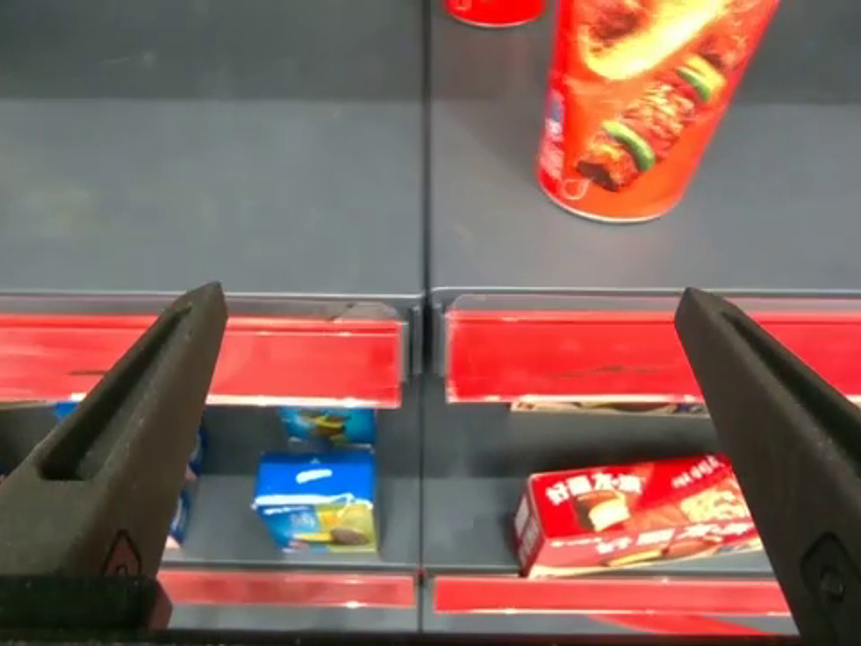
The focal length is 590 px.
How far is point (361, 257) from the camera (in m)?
0.248
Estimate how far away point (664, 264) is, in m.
0.242
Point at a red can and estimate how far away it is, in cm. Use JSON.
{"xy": [652, 99], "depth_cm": 21.4}
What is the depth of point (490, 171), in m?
0.280
